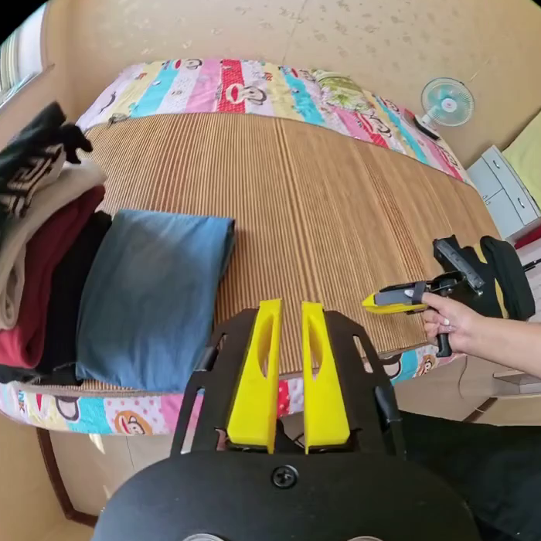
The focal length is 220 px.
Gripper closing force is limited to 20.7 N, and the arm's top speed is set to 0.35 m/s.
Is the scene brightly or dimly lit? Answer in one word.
Brightly
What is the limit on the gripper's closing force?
20.7 N
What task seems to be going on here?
Folding and stacking clothes
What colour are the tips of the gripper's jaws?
The tips of the jaws are yellow.
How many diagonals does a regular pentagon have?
A regular pentagon has five diagonals.
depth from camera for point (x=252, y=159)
20.4 inches
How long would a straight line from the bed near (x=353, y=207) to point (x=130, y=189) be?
20.8 inches
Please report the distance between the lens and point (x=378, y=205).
21.9 inches
